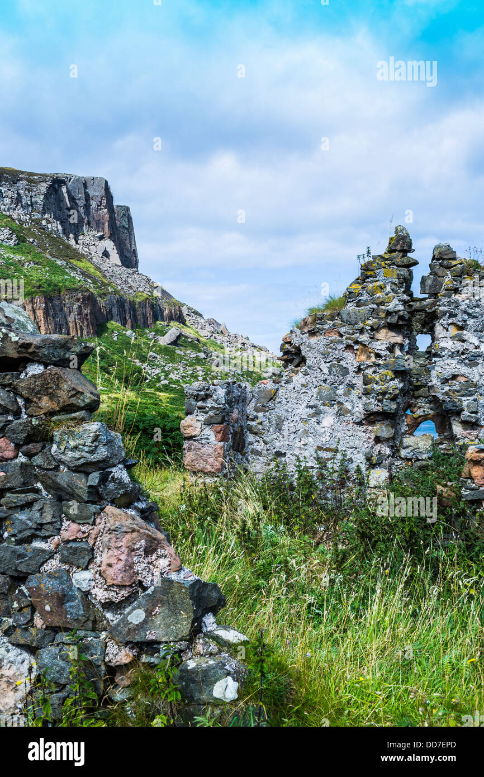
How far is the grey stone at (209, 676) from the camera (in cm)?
217.6
